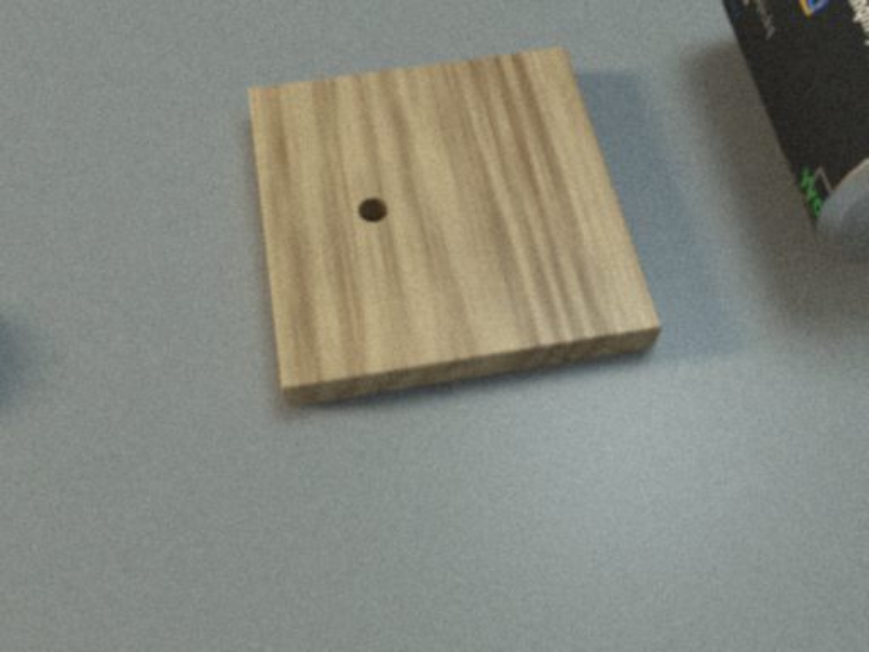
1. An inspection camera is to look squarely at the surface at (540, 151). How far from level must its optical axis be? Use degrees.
90
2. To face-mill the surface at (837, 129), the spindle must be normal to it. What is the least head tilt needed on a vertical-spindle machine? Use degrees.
67
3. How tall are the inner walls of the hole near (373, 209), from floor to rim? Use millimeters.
11
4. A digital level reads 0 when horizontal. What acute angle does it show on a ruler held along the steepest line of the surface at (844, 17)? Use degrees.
45
